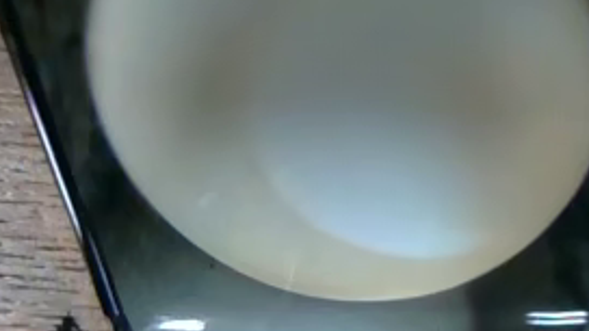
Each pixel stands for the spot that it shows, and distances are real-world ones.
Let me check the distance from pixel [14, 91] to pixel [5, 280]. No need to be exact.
3 centimetres

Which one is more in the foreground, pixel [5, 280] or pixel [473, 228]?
Pixel [473, 228]

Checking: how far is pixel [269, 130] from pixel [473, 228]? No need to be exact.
3 centimetres

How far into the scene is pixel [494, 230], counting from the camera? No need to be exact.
9 centimetres

